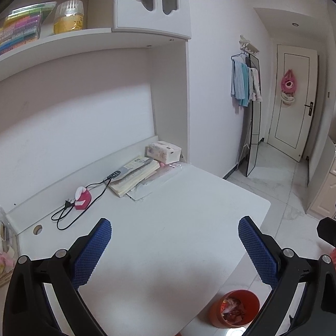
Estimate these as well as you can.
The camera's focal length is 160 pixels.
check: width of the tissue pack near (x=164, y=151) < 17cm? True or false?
true
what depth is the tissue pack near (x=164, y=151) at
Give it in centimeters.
about 63.8cm
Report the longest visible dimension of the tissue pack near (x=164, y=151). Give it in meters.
about 0.152m
